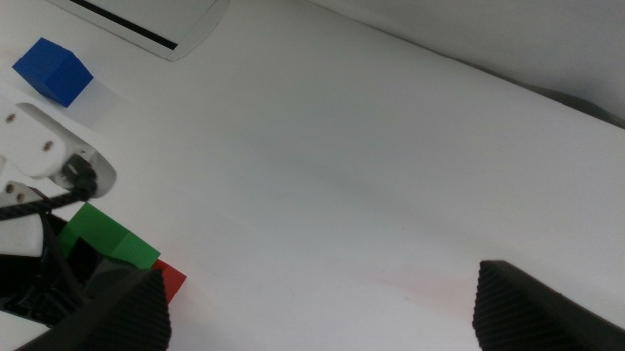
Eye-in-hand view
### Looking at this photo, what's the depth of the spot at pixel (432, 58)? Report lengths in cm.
53.8

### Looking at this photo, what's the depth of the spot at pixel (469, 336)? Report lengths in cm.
40.6

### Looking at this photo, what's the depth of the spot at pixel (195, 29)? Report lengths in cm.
57.0

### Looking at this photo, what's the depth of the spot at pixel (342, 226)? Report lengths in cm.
45.4

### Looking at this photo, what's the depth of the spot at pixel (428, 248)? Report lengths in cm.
44.1

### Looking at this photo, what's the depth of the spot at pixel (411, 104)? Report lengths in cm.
51.0

